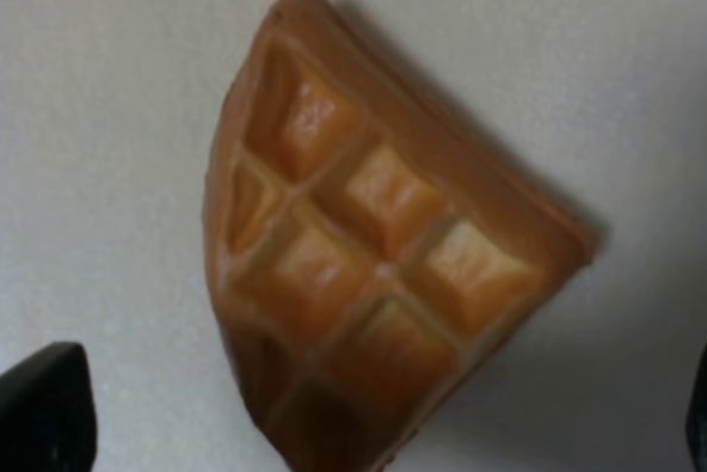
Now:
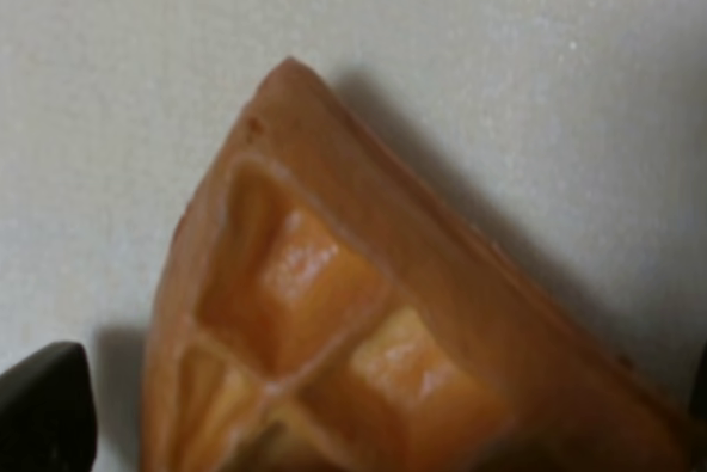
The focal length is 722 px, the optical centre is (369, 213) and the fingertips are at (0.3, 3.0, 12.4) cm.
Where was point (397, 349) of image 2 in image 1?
[377, 178]
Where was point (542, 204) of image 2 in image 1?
[481, 90]
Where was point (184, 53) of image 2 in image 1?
out of view
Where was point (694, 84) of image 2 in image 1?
out of view
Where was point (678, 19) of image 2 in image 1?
out of view
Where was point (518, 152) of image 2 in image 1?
[463, 53]
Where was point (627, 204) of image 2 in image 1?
[542, 87]
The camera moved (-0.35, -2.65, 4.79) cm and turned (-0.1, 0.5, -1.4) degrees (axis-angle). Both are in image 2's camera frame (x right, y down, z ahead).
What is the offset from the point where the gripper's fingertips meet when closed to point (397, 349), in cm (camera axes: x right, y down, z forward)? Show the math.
Match in image 1: (377, 178)
Lens distortion: small
Corrected for the turn = (377, 178) rotated by (0.1, -0.5, 1.4) degrees = (372, 177)
Parallax in y = 177 - 349 = -172 px
Pixels from centre = 177 - 213 = -36 px
Depth = (focal length × move down - pixels from centre × move ahead) / parallax = (722 × (-2.65) - (-36) × 4.79) / (-172) = (-1913.3 - (-172.44)) / (-172) = -1740.86 / (-172) = 10.1 cm
Right of the camera = (x - centre x) × depth / focal length = (397 - 369) × 10.1 / 722 = 0.4 cm
Down from the camera = (y - centre y) × depth / focal length = (349 - 213) × 10.1 / 722 = 1.9 cm
Offset = (right, down, depth) - fingertips = (0.4, 1.9, 10.1) - (0.3, 3.0, 12.4) = (0.1, -1.1, -2.3) cm
Between the fingers? no
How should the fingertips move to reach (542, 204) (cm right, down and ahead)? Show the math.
Match in image 1: (481, 90)
Lens distortion: small
Corrected for the turn = (481, 90) rotated by (0.1, -0.5, 1.4) degrees = (478, 92)
Parallax in y = 92 - 204 = -112 px
Pixels from centre = 92 - 213 = -121 px
Depth = (focal length × move down - pixels from centre × move ahead) / parallax = (722 × (-2.65) - (-121) × 4.79) / (-112) = (-1913.3 - (-579.59)) / (-112) = -1333.71 / (-112) = 11.9 cm
Right of the camera = (x - centre x) × depth / focal length = (542 - 369) × 11.9 / 722 = 2.9 cm
Down from the camera = (y - centre y) × depth / focal length = (204 - 213) × 11.9 / 722 = -0.1 cm
Offset = (right, down, depth) - fingertips = (2.9, -0.1, 11.9) - (0.3, 3.0, 12.4) = (2.6, -3.1, -0.5) cm
Between the fingers? no
